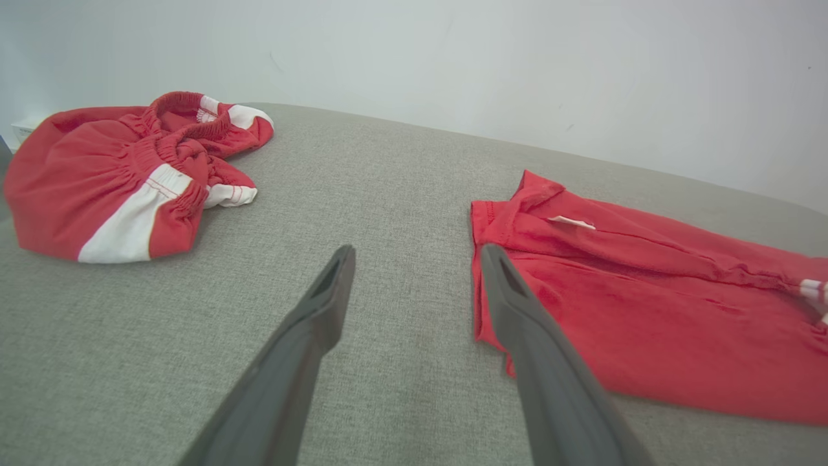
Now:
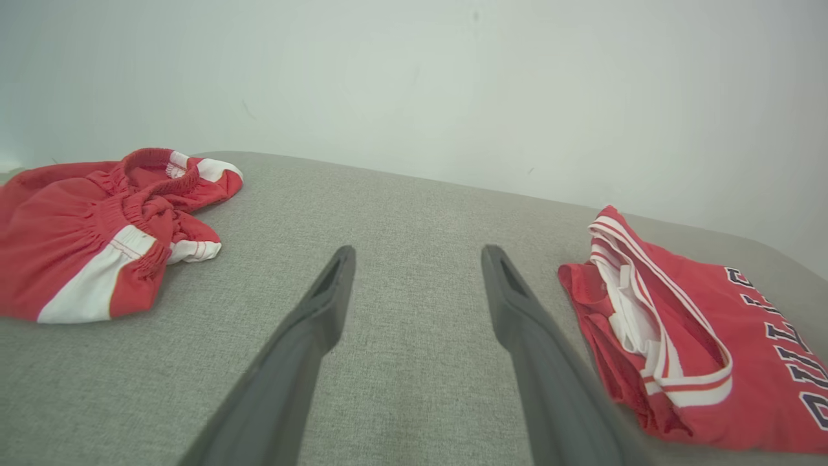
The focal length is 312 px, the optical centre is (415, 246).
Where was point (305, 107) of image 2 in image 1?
[332, 56]
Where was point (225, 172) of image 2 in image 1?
[256, 119]
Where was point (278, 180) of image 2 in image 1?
[309, 130]
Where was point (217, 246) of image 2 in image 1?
[253, 191]
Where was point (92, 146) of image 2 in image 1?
[120, 102]
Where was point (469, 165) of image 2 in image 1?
[505, 120]
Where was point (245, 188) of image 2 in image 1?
[276, 136]
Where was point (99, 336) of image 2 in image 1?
[140, 276]
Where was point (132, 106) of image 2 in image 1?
[158, 59]
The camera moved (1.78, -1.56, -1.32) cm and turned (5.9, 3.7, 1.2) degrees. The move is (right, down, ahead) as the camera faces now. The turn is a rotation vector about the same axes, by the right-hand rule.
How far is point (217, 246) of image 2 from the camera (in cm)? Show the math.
In image 1: (253, 191)
Lens distortion: small
With the camera's turn undone = (253, 191) rotated by (-5.9, -3.7, -1.2) degrees = (228, 226)
Disparity in y = 226 - 246 = -20 px
Pixels from centre = 226 - 246 = -20 px
Depth = (focal length * move down - pixels from centre * move ahead) / disparity = (312 * (-1.56) - (-20) * (-1.32)) / (-20) = (-486.72 - 26.4) / (-20) = -513.12 / (-20) = 25.7 cm
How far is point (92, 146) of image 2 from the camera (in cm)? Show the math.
In image 1: (120, 102)
Lens distortion: too large to triangulate
Depth ≈ 64.1 cm
